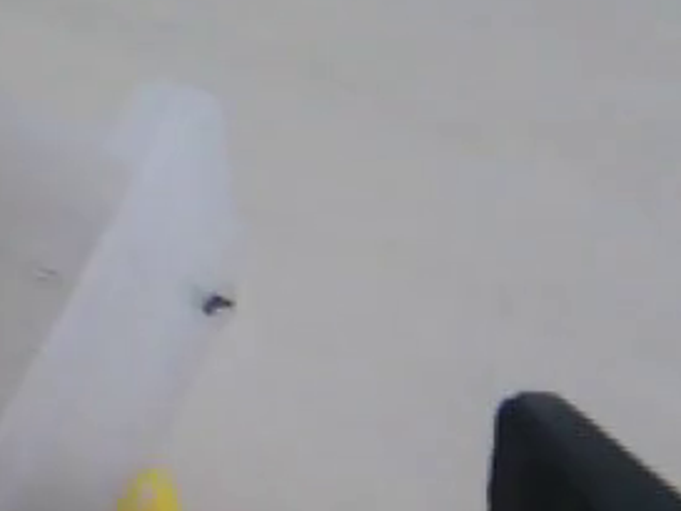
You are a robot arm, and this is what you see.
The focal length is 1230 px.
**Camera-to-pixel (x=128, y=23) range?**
36.3 centimeters.

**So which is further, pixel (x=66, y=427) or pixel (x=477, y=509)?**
Pixel (x=477, y=509).

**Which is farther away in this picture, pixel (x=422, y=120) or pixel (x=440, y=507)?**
Pixel (x=422, y=120).

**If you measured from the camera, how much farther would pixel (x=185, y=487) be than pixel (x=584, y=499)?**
19.4 centimeters.

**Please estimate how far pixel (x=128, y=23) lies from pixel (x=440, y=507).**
16.8 centimeters.

